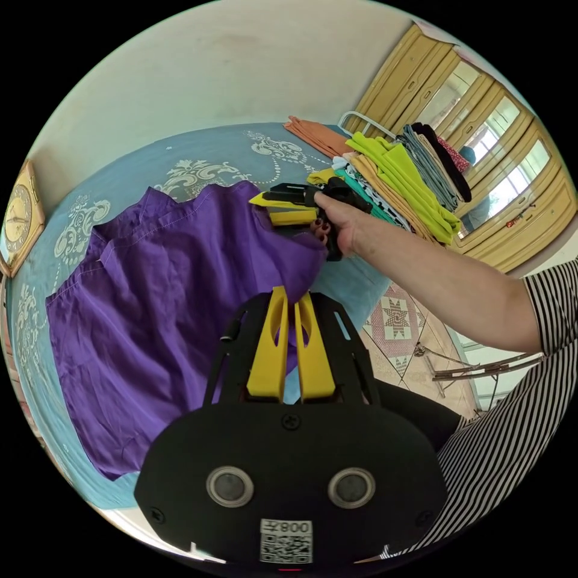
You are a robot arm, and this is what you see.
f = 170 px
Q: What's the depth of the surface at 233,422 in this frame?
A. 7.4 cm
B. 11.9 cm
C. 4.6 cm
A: C
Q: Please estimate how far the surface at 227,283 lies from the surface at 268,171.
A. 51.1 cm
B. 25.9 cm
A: A
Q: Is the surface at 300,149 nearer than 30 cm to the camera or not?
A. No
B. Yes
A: A
